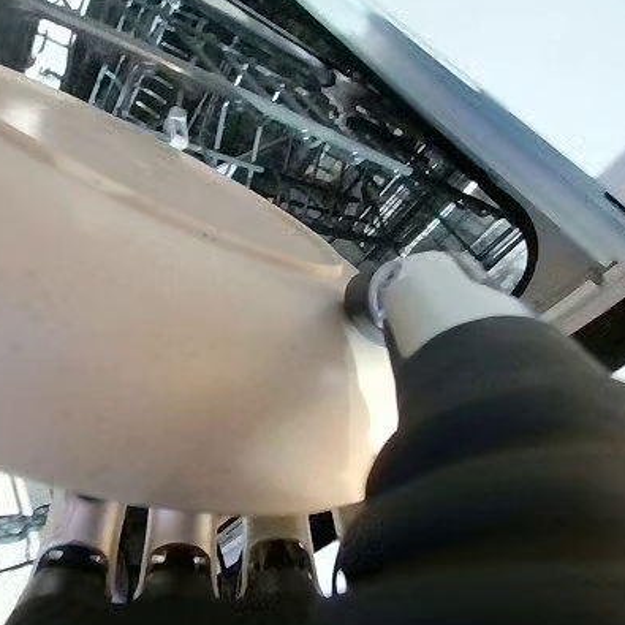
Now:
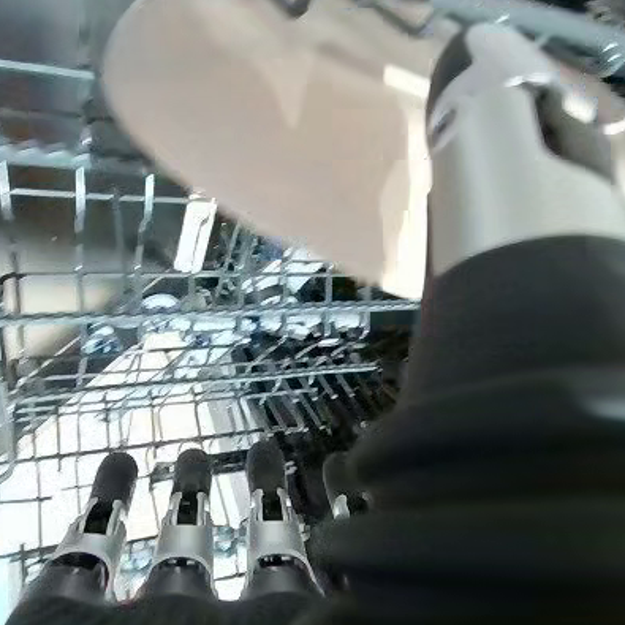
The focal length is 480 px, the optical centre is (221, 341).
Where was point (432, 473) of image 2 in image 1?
on the gripper
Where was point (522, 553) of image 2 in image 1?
on the gripper
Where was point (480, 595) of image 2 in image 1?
on the gripper
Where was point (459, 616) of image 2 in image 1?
on the gripper
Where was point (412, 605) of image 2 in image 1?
on the gripper
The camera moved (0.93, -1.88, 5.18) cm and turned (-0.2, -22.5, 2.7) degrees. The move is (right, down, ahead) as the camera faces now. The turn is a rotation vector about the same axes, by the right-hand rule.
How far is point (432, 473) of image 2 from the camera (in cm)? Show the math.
In image 1: it moves with the camera, so can't triangulate
Depth by eye ≈ 5.3 cm
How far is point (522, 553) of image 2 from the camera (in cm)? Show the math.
In image 1: it moves with the camera, so can't triangulate
Depth by eye ≈ 4.4 cm
